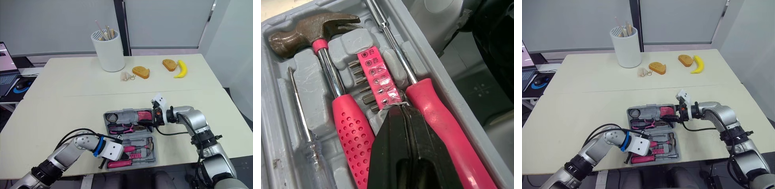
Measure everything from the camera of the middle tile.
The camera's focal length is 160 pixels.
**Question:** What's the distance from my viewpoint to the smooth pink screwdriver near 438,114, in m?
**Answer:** About 0.094 meters

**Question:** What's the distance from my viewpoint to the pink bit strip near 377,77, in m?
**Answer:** About 0.107 meters

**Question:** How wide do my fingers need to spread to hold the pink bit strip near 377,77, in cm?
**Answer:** About 1.6 centimeters

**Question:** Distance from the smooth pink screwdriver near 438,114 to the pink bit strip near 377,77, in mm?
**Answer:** About 47 millimeters

